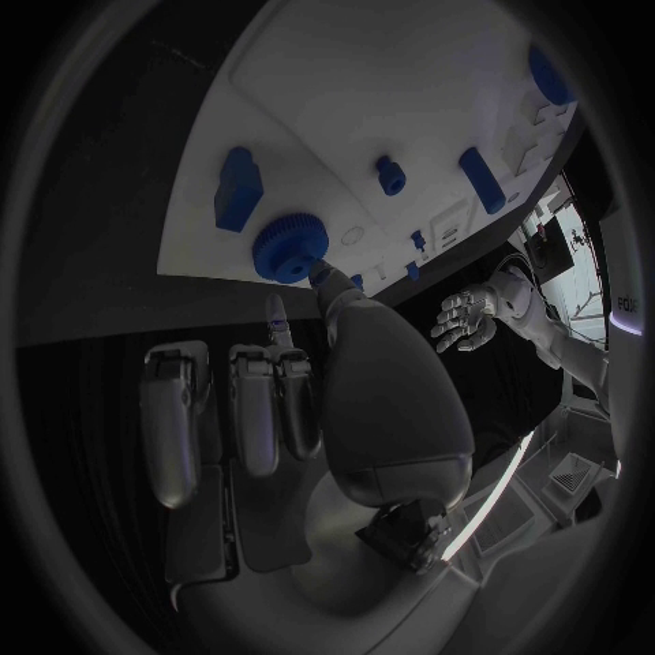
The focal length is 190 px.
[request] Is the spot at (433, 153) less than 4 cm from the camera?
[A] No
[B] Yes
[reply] A
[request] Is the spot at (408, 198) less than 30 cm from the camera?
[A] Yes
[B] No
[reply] A
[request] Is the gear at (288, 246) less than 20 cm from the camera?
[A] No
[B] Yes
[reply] B
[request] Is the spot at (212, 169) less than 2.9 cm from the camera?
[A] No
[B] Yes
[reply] A
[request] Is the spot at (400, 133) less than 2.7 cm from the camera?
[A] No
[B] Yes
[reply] A
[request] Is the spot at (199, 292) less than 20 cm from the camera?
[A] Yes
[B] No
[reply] A
